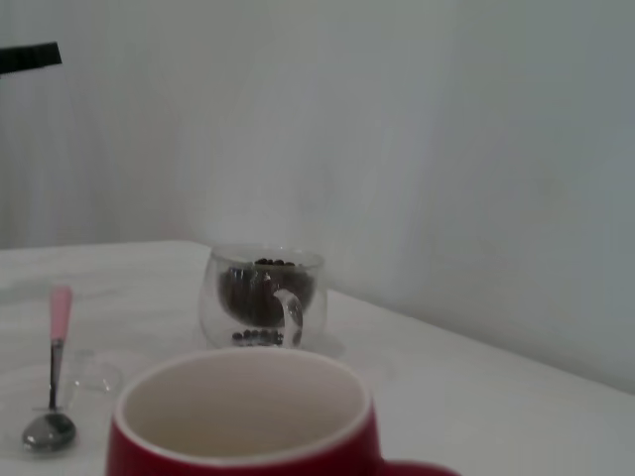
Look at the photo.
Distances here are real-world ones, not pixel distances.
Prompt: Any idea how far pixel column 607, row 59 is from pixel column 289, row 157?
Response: approximately 36 centimetres

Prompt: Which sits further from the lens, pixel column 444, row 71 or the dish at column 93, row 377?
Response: pixel column 444, row 71

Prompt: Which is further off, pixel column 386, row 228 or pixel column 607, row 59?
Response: pixel column 386, row 228

